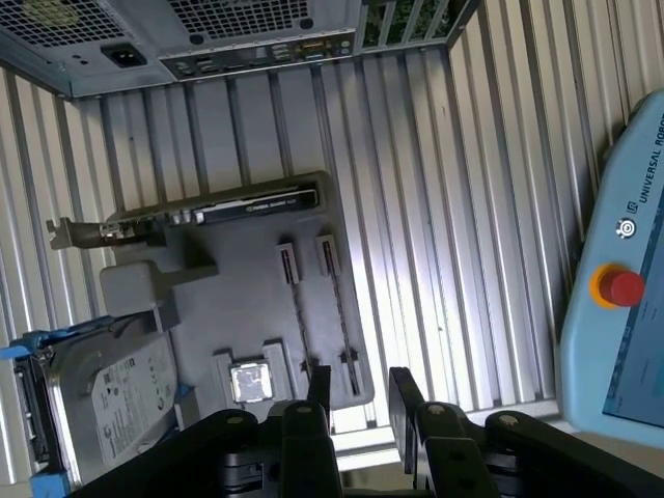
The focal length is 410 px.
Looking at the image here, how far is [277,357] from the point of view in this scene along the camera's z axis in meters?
0.364

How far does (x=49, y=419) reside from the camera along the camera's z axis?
22.4cm

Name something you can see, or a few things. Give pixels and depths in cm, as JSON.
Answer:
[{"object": "ram", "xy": [301, 322], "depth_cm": 36.7}, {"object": "grey parts holder", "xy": [243, 285], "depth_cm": 36.7}, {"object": "processor chip", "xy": [250, 382], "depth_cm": 36.0}, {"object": "red button", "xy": [620, 287], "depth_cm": 31.7}, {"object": "metal bracket", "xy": [83, 234], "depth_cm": 26.5}]

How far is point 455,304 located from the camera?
37.9 centimetres

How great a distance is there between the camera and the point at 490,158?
1.232 ft

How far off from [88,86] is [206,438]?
14.73 inches

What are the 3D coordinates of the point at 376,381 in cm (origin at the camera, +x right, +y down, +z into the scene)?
(4.0, 11.9, 38.0)

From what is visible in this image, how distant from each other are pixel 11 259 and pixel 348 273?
310mm

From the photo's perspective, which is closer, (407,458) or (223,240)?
(407,458)

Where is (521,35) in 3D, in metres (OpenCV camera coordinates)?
(0.173, -0.199, 0.372)

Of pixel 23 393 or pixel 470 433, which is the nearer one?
pixel 470 433

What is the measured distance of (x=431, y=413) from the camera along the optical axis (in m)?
0.111

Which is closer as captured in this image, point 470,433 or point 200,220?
point 470,433

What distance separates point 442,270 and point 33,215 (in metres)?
0.380

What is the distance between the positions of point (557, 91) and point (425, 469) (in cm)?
39.3

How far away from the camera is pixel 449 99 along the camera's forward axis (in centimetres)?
37.3

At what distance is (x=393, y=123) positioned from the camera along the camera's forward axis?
1.225 ft

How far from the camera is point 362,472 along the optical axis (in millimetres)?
392
